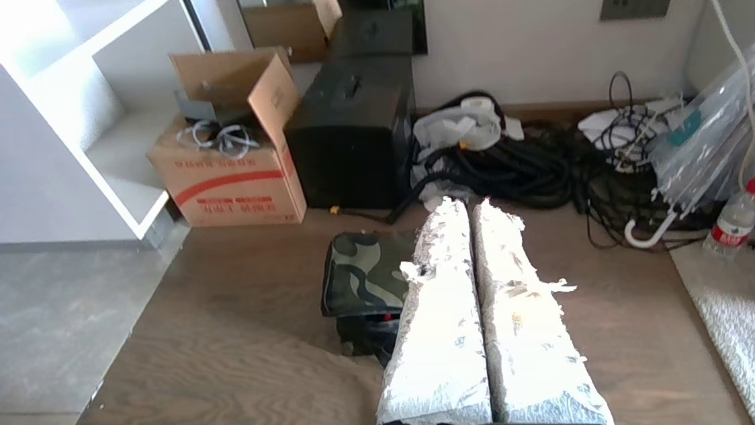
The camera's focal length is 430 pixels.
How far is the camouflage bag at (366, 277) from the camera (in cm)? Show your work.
Physical size ≈ 23.4 cm
Opposite edges: (354, 355), (373, 233)
Size in pixels = sqrt((373 - 354)^2 + (355 - 233)^2) = 123 px
Depth = focal length * physical size / size in pixels = 430 * 23.4 / 123 = 81.8 cm
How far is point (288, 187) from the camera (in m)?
1.05
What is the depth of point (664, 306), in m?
0.89
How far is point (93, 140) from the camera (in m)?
1.26
